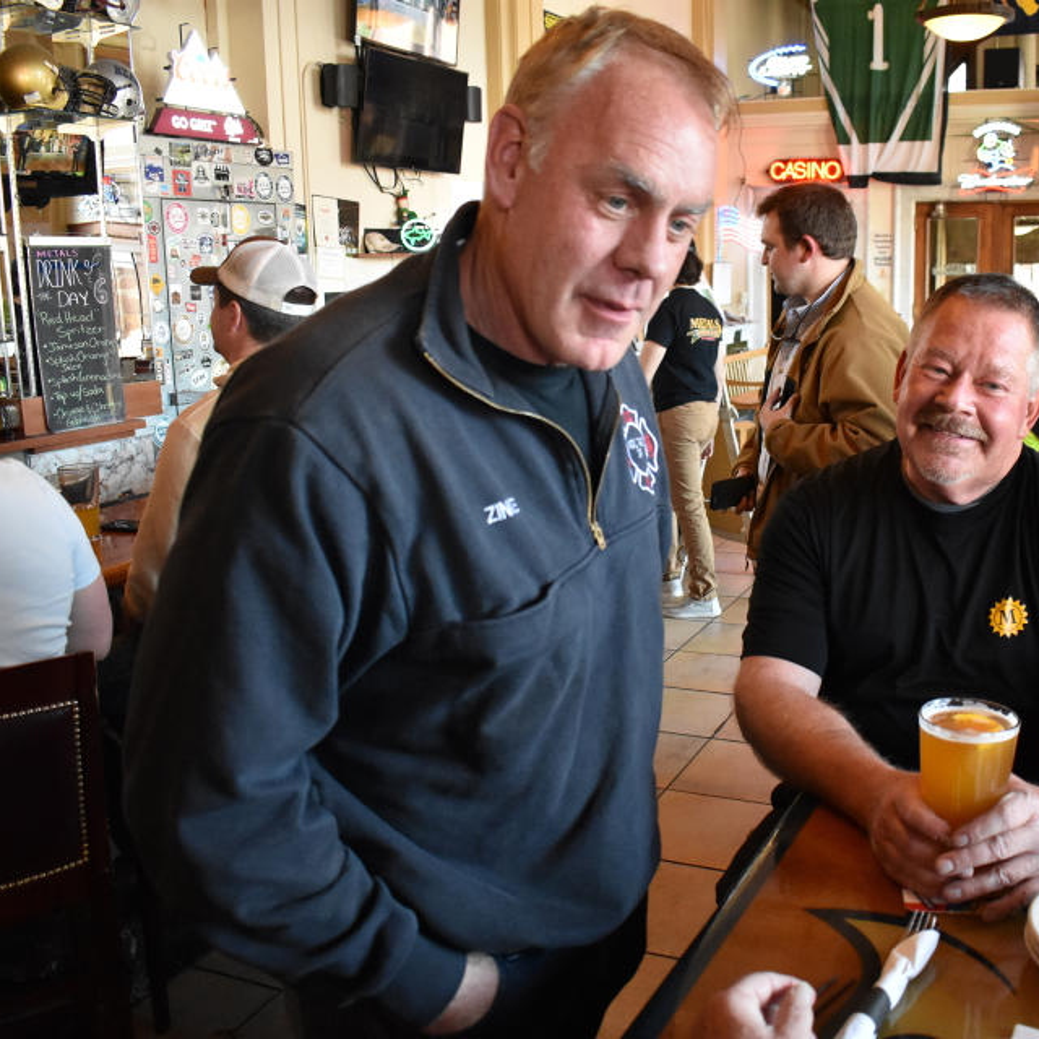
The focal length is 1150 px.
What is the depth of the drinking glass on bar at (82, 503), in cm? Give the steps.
Edges: (84, 464), (92, 540)
True size ≈ 20.3 cm
Size in the image = √((92 − 84)² + (540 − 464)²) = 76 px
Distance from the camera = focal length × true size ÷ size in the image = 1150 × 20.3 ÷ 76 = 307.2 cm
